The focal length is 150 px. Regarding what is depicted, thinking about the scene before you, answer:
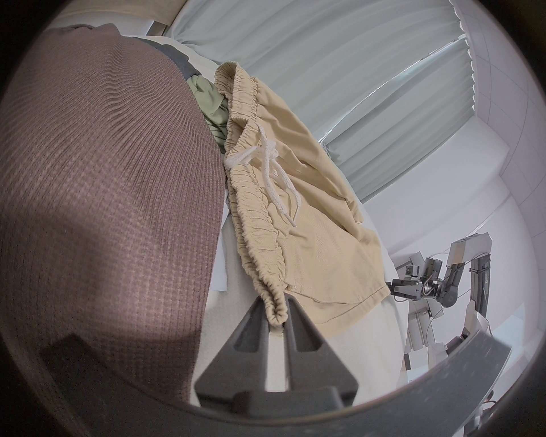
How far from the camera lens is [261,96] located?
141mm

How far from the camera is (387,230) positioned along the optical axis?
1.781 meters

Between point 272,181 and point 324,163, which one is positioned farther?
point 324,163

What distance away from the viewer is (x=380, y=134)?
1.171 meters

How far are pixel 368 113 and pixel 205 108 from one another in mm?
1524

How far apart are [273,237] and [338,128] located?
145.5 centimetres

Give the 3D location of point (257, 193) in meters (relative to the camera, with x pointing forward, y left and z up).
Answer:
(0.124, 0.013, 0.022)

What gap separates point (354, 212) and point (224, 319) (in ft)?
1.006

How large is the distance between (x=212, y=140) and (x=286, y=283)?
0.128 metres

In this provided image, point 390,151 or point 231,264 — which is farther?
point 390,151

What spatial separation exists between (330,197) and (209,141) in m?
0.188

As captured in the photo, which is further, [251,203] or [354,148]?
[354,148]

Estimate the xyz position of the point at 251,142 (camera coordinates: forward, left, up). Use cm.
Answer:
(13.1, 2.0, 7.2)

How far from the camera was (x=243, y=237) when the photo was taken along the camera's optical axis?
0.318 feet

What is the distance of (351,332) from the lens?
138 mm

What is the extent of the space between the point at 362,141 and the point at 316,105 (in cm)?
63.6

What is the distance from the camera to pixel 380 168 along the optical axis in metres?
1.539

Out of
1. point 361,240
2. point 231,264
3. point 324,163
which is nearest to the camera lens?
point 231,264

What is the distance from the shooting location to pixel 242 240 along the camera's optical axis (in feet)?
0.316

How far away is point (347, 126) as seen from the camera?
1.119 m

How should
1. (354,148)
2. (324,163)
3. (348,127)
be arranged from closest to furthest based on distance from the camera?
1. (324,163)
2. (348,127)
3. (354,148)

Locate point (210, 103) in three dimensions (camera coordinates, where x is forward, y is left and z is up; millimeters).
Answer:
(130, 69, 128)

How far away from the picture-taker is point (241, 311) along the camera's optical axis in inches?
3.15
